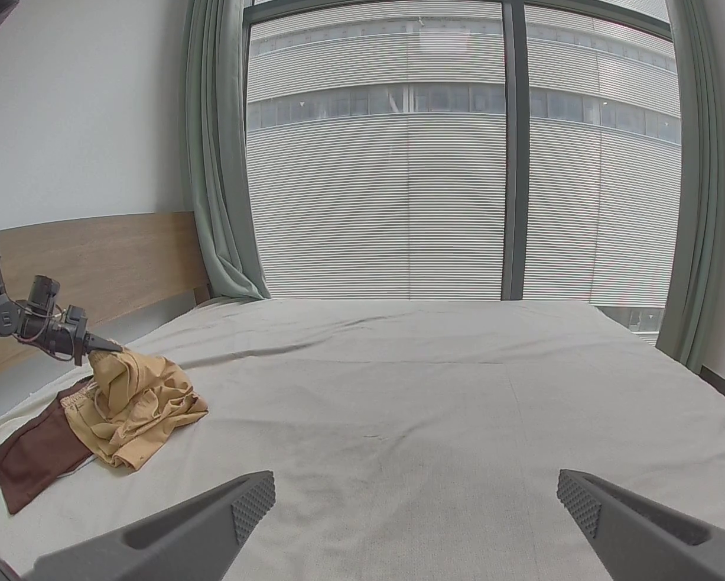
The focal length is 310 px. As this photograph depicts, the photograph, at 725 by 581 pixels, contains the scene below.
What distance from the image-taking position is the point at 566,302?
1.266 m

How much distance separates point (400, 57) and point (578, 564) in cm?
189.7

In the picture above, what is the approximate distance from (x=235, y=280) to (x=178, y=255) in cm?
31.7

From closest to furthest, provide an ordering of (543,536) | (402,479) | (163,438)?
(543,536) < (402,479) < (163,438)

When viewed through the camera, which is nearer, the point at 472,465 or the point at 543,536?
the point at 543,536

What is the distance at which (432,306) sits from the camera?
131.5cm

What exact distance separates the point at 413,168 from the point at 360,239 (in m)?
0.441

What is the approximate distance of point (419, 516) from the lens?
328mm

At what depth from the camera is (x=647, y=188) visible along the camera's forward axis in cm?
111.7

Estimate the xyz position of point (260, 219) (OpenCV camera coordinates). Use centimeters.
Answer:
(-54.7, -37.9, 161.4)

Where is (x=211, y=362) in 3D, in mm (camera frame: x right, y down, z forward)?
(-449, 201, 855)

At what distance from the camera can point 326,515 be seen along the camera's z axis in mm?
350

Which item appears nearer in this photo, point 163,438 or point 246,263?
point 163,438

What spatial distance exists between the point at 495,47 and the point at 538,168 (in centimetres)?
71.0

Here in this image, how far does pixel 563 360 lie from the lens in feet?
2.305

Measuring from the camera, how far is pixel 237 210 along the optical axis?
1.502m

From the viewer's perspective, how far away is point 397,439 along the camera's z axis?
1.600ft

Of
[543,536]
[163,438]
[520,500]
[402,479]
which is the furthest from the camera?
[163,438]

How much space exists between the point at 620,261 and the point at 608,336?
0.695 metres

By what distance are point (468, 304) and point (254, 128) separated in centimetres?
142.8

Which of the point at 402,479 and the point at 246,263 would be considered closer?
the point at 402,479

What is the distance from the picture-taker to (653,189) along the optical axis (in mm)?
1108

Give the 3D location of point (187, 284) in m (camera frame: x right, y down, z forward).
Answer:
(-0.900, -0.041, 1.492)
